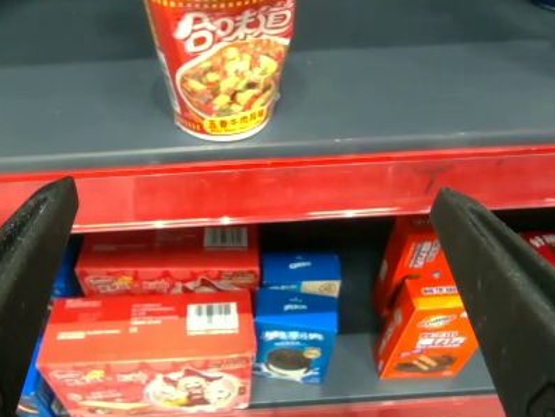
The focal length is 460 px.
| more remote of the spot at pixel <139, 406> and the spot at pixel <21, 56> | The spot at pixel <139, 406>. |
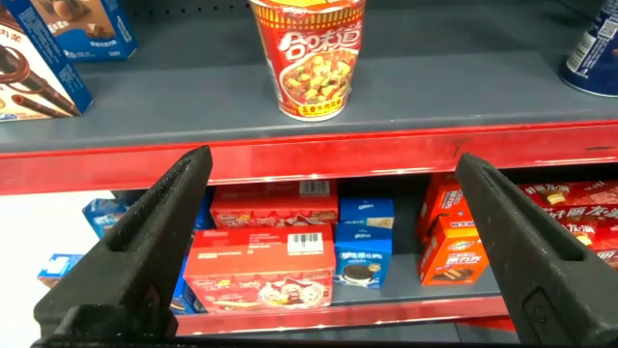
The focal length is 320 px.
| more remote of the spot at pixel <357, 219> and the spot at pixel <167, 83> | The spot at pixel <357, 219>. |
